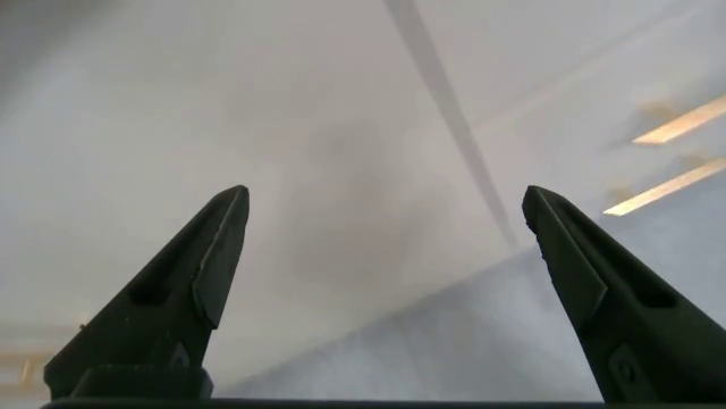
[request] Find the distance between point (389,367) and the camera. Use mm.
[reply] 726
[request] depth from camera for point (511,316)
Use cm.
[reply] 66.2
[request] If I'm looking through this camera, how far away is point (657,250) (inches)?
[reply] 23.0
